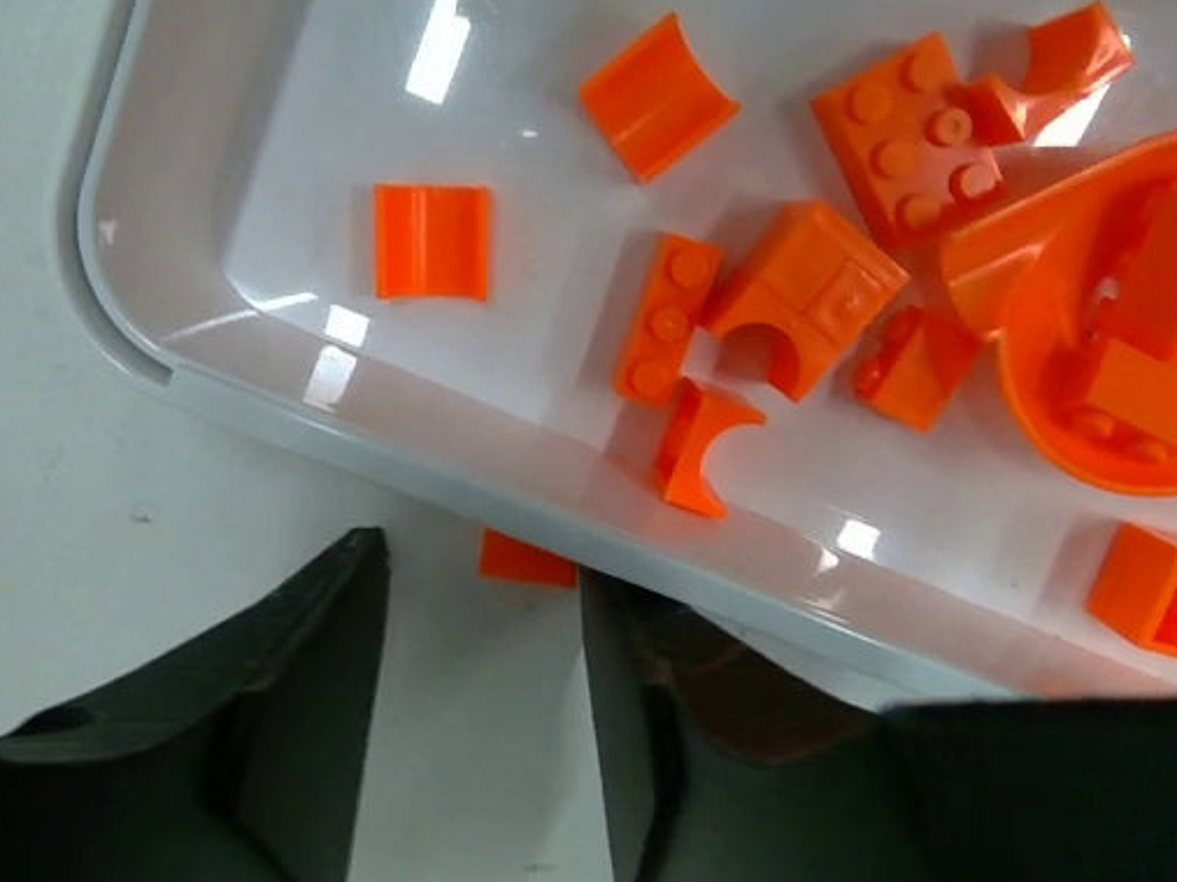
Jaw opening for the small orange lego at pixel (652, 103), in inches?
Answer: Something like 0.6 in.
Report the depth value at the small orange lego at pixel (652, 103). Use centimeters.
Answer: It's roughly 12.4 cm from the lens.
